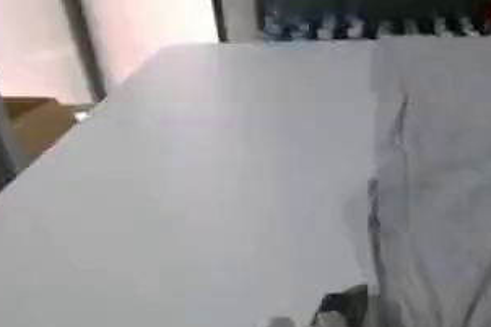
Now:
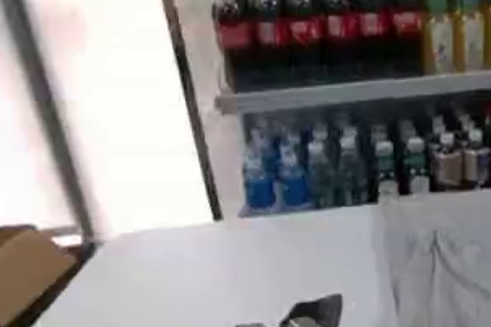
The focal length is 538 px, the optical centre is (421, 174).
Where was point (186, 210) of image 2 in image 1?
hidden
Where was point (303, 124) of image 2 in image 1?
[313, 14]
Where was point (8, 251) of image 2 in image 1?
[27, 121]
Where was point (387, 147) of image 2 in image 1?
hidden
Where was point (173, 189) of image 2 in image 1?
hidden
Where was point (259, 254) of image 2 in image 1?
[281, 63]
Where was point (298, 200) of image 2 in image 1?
hidden
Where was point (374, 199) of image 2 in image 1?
hidden
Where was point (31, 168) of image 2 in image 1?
[52, 43]
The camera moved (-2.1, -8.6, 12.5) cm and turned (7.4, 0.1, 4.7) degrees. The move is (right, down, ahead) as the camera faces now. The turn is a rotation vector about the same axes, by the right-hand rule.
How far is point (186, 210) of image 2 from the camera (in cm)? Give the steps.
In image 1: hidden, so can't triangulate
Depth by eye ≈ 187.3 cm
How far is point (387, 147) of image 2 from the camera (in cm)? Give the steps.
In image 1: hidden, so can't triangulate
Depth by eye ≈ 122.5 cm
